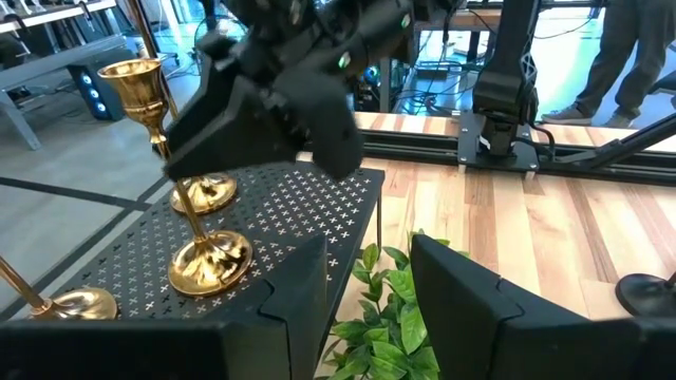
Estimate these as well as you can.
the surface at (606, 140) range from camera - 64.7 cm
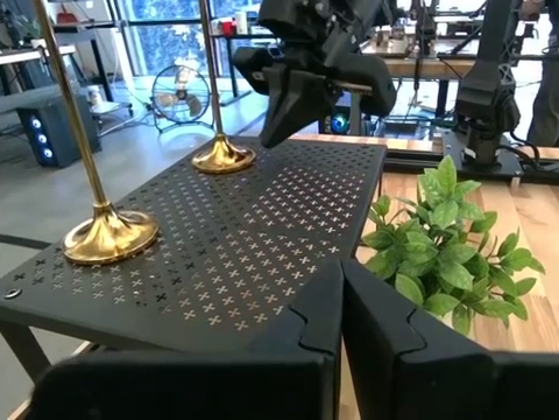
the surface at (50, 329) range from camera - 22.4 cm
